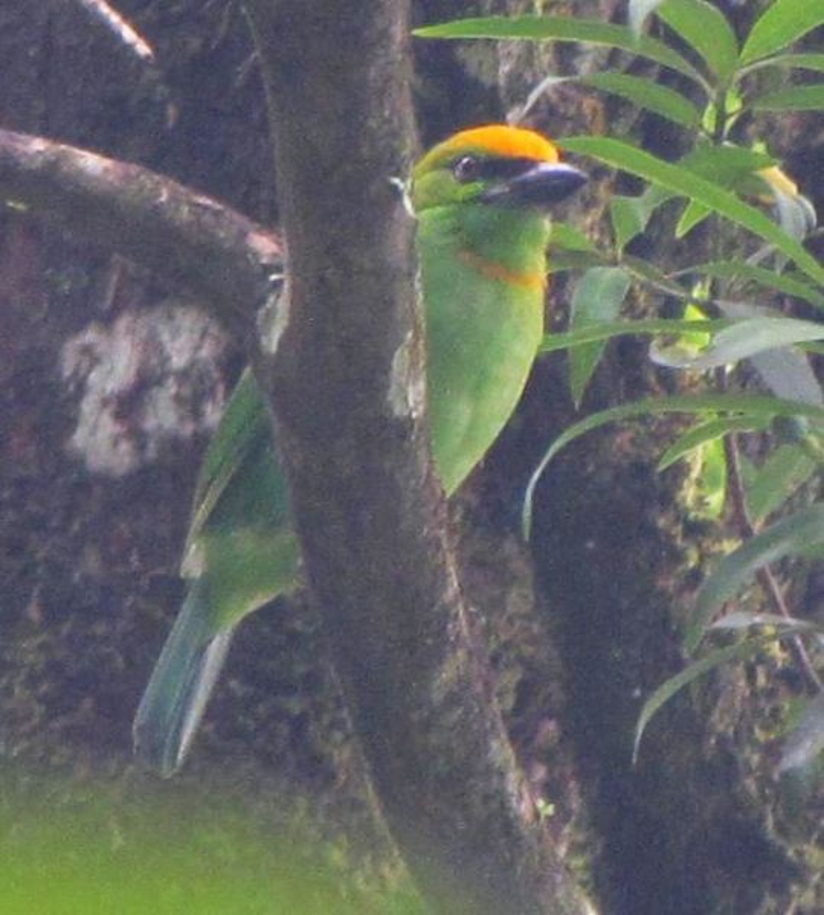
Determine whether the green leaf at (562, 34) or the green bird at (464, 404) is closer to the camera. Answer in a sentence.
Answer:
In the comparison between the green leaf at (562, 34) and the green bird at (464, 404), the closer to the camera is the green leaf.
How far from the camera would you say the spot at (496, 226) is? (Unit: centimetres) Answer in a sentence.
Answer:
The spot at (496, 226) lies at roughly 78.1 cm from the camera.
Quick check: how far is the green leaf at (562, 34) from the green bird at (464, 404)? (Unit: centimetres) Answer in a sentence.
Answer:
The green leaf at (562, 34) and the green bird at (464, 404) are 13.9 cm apart.
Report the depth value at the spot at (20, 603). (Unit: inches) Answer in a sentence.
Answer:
In camera coordinates, the spot at (20, 603) has a depth of 26.8 in.
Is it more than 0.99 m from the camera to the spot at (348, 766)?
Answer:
no
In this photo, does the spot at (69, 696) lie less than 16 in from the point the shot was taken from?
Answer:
no
